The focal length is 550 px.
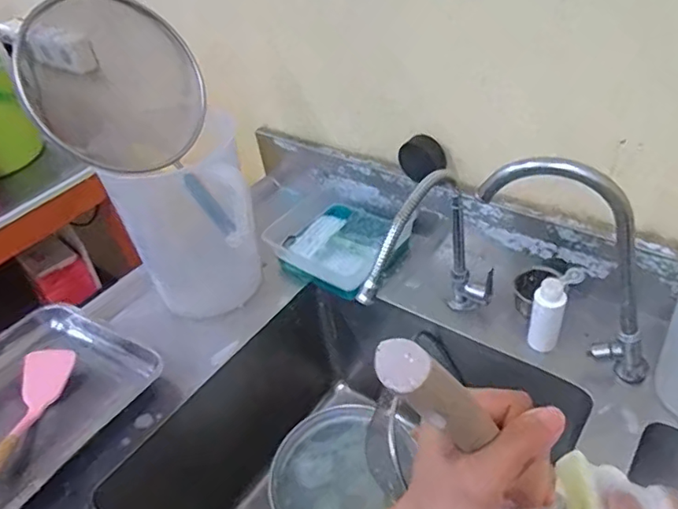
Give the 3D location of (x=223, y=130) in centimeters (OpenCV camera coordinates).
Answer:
(-16.2, -17.4, 78.2)

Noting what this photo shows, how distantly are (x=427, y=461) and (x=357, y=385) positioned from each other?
828 mm

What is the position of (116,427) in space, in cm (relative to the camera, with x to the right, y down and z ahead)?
(-29.0, 22.5, 73.2)

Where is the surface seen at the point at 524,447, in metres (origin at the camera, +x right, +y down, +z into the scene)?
(0.090, 0.093, 0.264)

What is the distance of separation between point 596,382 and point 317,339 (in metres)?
0.454

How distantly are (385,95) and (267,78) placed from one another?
28.2 cm

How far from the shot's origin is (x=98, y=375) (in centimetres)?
79.8

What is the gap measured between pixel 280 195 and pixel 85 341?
1.522 ft

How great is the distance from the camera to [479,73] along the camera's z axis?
72.9 cm

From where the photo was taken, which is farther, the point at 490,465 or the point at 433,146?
the point at 433,146

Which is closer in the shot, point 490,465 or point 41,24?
point 490,465

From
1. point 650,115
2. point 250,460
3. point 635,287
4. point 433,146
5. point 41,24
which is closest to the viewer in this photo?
point 650,115

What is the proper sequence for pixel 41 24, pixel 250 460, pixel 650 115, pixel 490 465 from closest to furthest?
pixel 490 465, pixel 650 115, pixel 250 460, pixel 41 24

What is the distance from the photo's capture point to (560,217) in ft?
2.498

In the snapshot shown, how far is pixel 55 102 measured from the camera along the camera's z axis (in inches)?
54.68

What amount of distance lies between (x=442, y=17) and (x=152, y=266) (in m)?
0.532

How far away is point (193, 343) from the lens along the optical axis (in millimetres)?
860

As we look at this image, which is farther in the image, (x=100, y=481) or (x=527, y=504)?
(x=100, y=481)

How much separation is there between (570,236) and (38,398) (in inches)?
29.12

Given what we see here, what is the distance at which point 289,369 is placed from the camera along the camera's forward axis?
957 millimetres

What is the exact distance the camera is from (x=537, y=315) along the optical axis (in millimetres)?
726

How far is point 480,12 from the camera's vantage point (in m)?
0.679

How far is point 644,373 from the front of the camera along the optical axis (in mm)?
694
